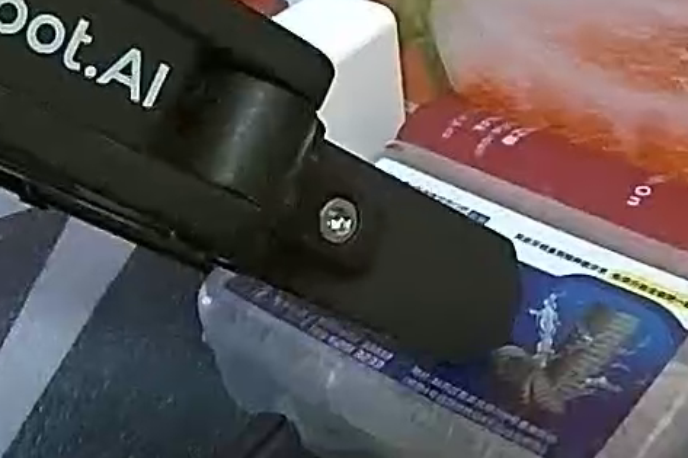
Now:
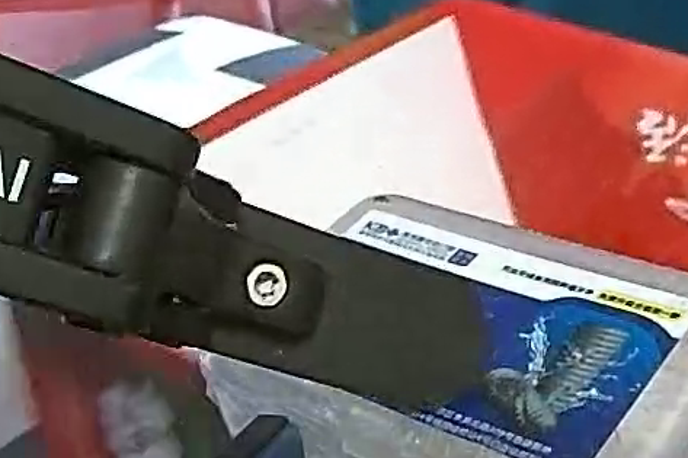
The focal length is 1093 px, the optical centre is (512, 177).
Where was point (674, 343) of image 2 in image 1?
moved
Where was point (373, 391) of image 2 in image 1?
moved
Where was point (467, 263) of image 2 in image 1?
moved
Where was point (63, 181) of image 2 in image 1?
on the gripper
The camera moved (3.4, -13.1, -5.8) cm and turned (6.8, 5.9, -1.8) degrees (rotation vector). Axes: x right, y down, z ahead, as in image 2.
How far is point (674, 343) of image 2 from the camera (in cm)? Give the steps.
In image 1: it moved, so can't triangulate
Depth ≈ 14.1 cm
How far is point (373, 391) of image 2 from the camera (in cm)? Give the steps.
In image 1: it moved, so can't triangulate
Depth ≈ 12.7 cm
